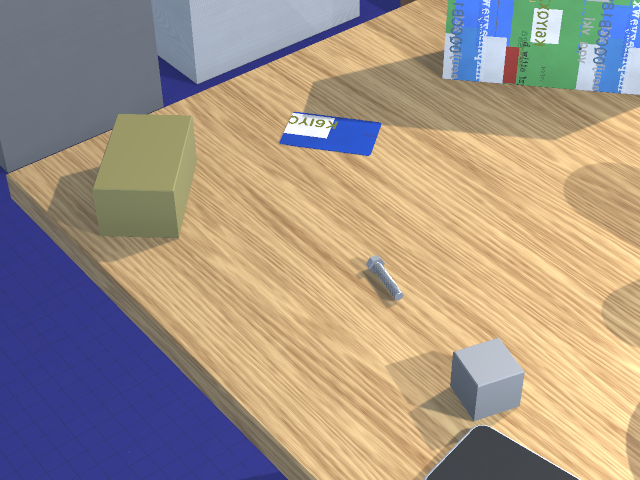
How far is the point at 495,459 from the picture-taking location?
0.77 metres

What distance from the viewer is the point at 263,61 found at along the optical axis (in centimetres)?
296.1

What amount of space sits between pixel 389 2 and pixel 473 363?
8.197 ft

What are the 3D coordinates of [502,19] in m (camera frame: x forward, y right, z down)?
(1.095, 0.172, -0.208)

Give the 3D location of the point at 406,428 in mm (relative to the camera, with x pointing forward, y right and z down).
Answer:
(806, 60, 131)

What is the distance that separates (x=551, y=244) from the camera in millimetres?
955

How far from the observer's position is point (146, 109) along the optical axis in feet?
9.09

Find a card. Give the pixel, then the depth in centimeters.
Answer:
(331,133), 107.8 centimeters

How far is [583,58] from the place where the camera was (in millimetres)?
1107

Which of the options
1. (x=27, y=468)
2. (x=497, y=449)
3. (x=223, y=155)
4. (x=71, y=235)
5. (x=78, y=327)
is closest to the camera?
(x=497, y=449)

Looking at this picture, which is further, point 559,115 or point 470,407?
point 559,115

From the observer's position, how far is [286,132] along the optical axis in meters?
1.08

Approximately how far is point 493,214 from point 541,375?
0.613ft

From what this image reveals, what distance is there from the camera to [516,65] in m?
1.12

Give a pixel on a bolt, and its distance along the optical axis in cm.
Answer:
(384, 276), 91.3 cm

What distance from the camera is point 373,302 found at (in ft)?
2.97

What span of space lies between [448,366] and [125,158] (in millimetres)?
324

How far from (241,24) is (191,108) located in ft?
5.92

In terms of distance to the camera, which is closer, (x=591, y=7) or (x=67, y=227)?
(x=67, y=227)
